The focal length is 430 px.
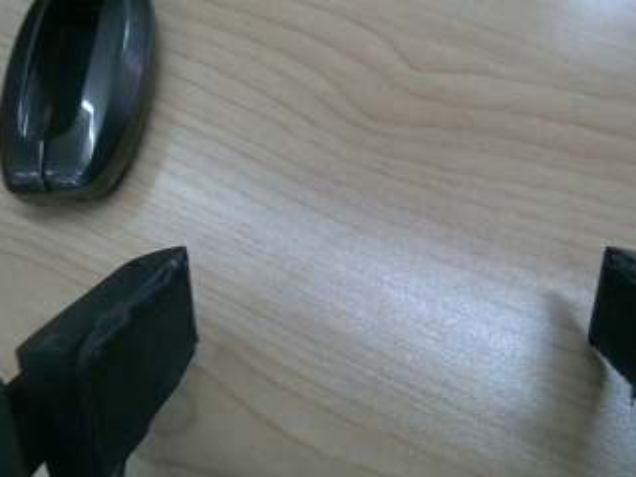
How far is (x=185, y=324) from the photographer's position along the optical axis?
8.6 centimetres

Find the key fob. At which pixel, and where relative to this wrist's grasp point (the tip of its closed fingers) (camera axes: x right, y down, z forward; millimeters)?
(74, 94), offset (-87, -50, 18)

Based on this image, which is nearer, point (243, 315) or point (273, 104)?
point (243, 315)

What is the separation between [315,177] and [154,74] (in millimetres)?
71

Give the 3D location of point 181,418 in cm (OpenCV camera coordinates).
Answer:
(-3.1, 4.2, 10.3)

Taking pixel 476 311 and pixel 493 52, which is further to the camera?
pixel 493 52

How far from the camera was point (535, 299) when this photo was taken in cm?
10.3

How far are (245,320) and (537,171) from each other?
0.296 ft

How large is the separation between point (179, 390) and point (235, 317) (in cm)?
2.1

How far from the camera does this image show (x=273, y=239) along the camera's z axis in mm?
119

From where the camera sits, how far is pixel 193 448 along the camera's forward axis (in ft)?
0.33

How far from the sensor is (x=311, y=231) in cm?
11.9

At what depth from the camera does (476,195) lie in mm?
117

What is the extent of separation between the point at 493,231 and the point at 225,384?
79 mm

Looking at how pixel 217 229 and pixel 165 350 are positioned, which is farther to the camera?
pixel 217 229

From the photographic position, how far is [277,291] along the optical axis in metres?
0.11

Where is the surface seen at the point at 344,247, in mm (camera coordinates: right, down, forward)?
(7, 2, 115)

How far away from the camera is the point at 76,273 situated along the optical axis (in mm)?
122
